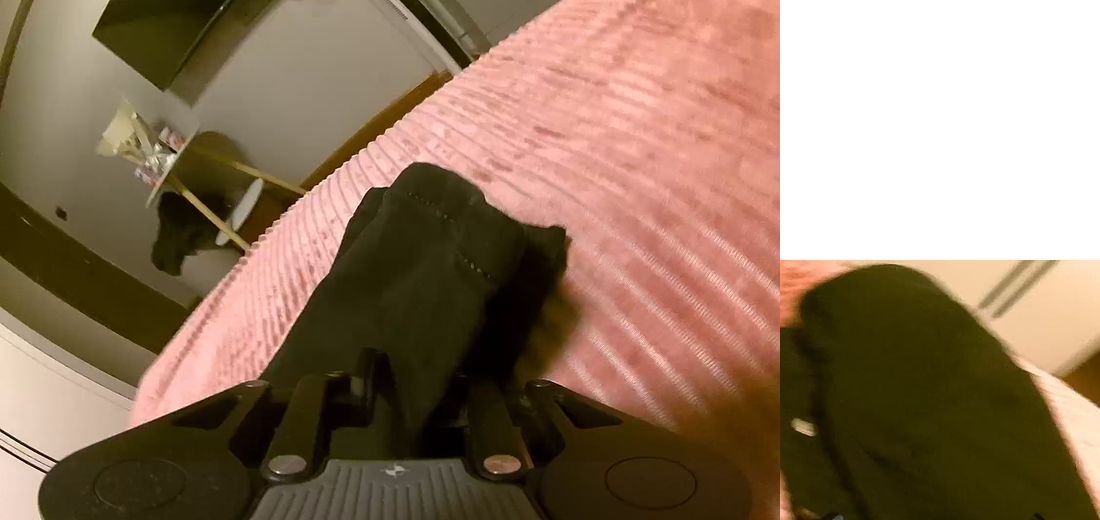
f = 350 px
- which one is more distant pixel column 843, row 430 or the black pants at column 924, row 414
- The black pants at column 924, row 414 is deeper.
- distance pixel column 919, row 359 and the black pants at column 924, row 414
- The distance is about 3.9 centimetres.
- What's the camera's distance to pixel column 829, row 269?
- About 28.5 centimetres.
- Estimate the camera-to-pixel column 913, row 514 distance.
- About 18.6 centimetres.
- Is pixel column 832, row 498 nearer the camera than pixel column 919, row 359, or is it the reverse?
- That would be pixel column 832, row 498.
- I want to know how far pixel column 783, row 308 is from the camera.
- Looks like 23.3 centimetres.
